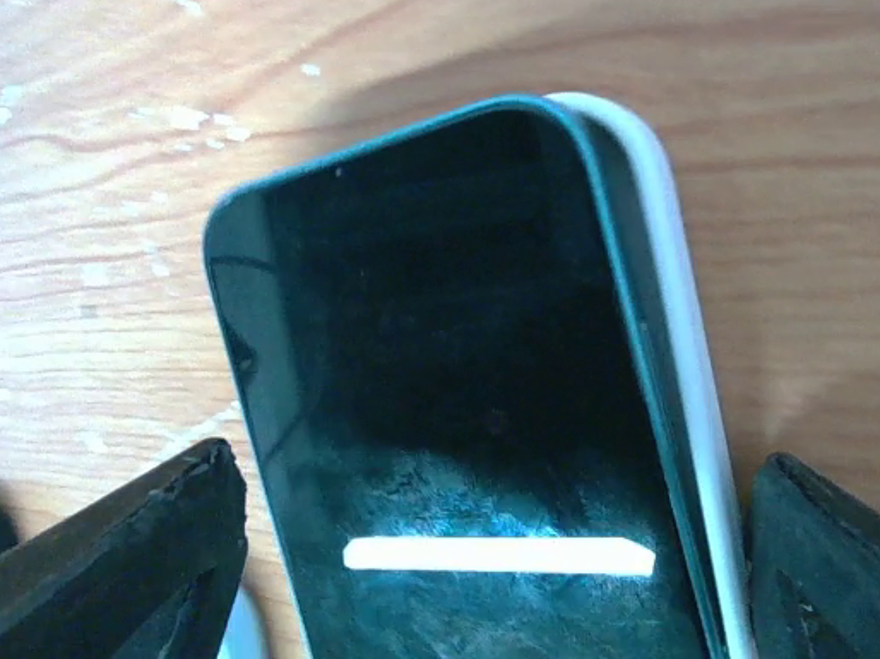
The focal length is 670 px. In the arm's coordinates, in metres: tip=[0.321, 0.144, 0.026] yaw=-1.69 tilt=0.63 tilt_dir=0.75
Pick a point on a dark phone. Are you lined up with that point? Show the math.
Dark phone: at (457, 403)
Where the gripper would land if lowered vertically: (501, 473)
Offset right in the picture ≈ -0.006 m
Offset up in the picture ≈ 0.009 m
Picture right, in the arm's axes = (cos(yaw), sin(yaw)) = (cos(-1.69), sin(-1.69)) = (-0.119, -0.993)
Picture up, in the arm's axes = (-sin(yaw), cos(yaw)) = (0.993, -0.119)
Move = offset right × picture right + offset up × picture up = -0.006 × (-0.119, -0.993) + 0.009 × (0.993, -0.119) = (0.010, 0.005) m
Goal = tip + move = (0.321, 0.144) + (0.010, 0.005) = (0.331, 0.149) m
Distance to move = √(0.010² + 0.005²) = 0.011 m
Lined up (within 0.02 m)? 0.011 < 0.02, so yes
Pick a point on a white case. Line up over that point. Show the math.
White case: at (683, 334)
Where the gripper would land if lowered vertically: (501, 473)
Offset right in the picture ≈ 0.023 m
Offset up in the picture ≈ 0.020 m
Picture right, in the arm's axes = (cos(yaw), sin(yaw)) = (cos(-1.69), sin(-1.69)) = (-0.119, -0.993)
Picture up, in the arm's axes = (-sin(yaw), cos(yaw)) = (0.993, -0.119)
Move = offset right × picture right + offset up × picture up = 0.023 × (-0.119, -0.993) + 0.020 × (0.993, -0.119) = (0.017, -0.025) m
Goal = tip + move = (0.321, 0.144) + (0.017, -0.025) = (0.338, 0.119) m
Distance to move = √(0.017² + (-0.025)²) = 0.030 m
Lined up before moving (within 0.02 m)? 0.030 ≥ 0.02, so no
